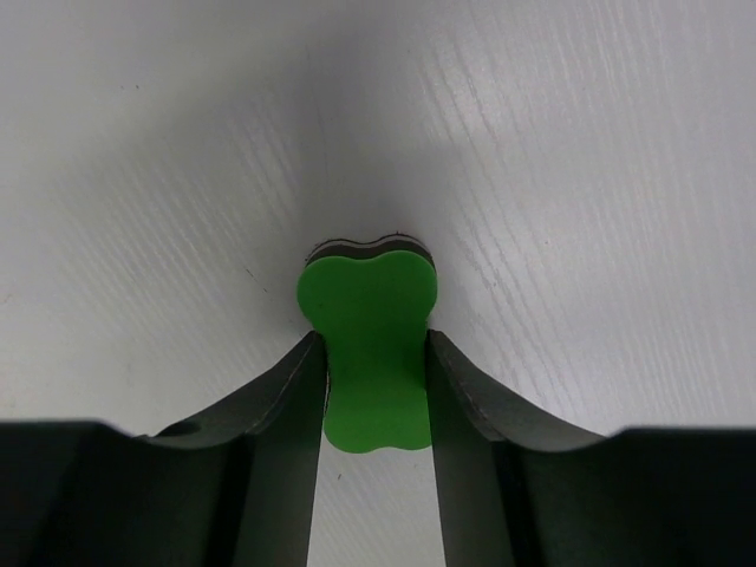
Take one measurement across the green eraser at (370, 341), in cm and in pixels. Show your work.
Real size: about 6.8 cm
Endpoints: (364, 243), (377, 448)
Apparent size = sqrt((377 - 364)^2 + (448 - 243)^2) = 205 px
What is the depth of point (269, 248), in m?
0.142
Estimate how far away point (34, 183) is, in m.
0.134
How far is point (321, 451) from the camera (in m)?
0.177
